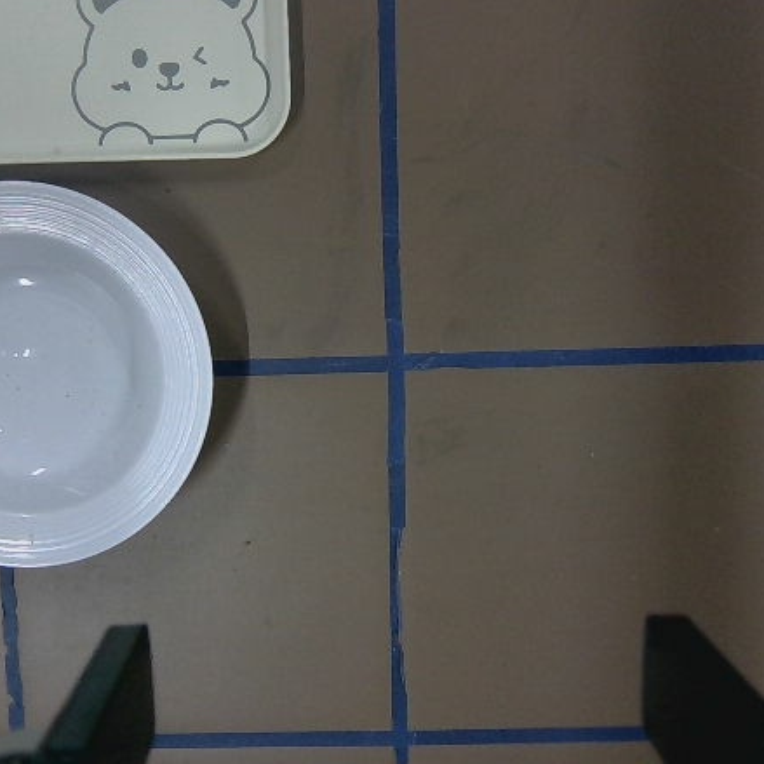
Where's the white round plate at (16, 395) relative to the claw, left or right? left
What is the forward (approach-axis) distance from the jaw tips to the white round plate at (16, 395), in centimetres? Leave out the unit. 33
